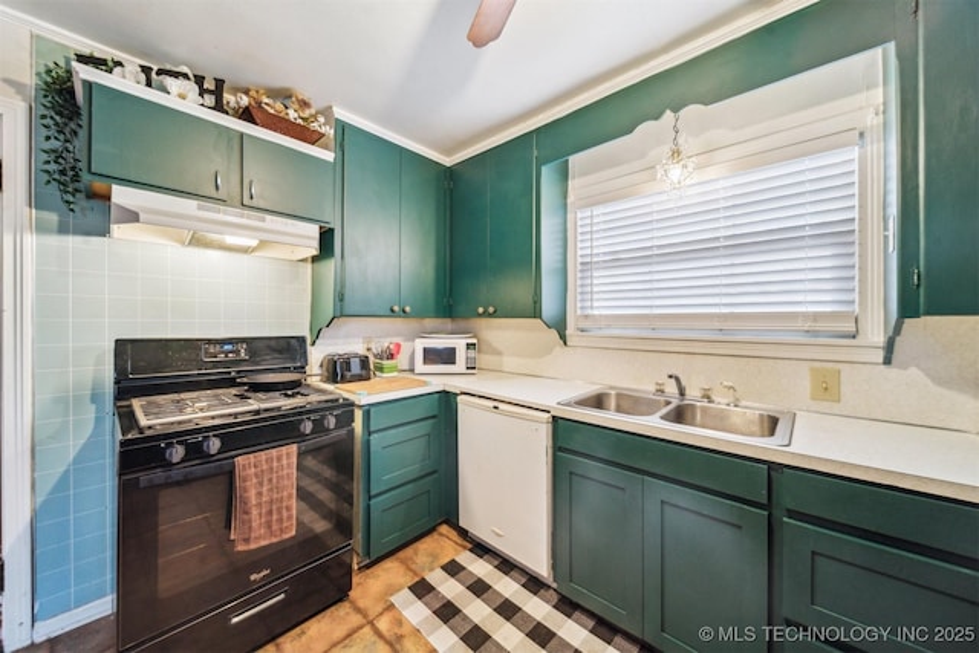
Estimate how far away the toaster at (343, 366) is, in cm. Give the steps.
Edges: (321, 370), (372, 366)
Actual span ≈ 31.0 cm
Span in pixels = √((372 - 321)² + (370 - 366)²) = 51 px
Focal length ≈ 360 px
Distance = focal length · actual span / span in pixels = 360 · 31.0 / 51 = 218.8 cm
